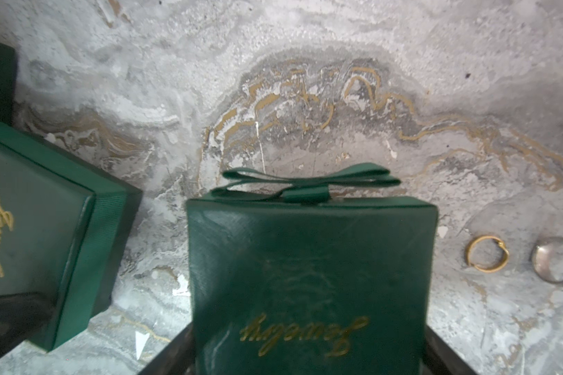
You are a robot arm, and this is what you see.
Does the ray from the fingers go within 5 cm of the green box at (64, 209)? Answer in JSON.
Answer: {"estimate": false}
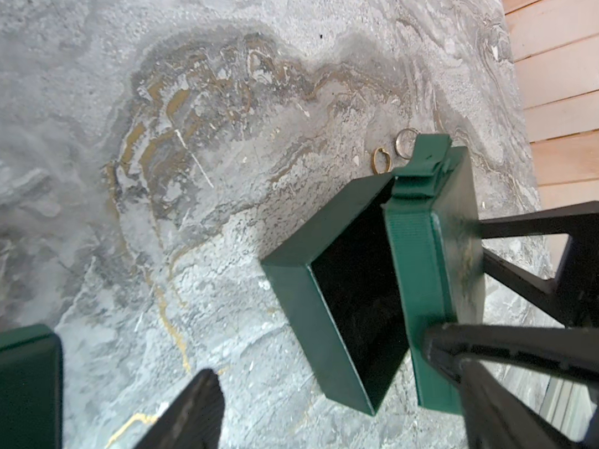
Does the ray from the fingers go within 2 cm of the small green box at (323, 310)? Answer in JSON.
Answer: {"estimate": false}
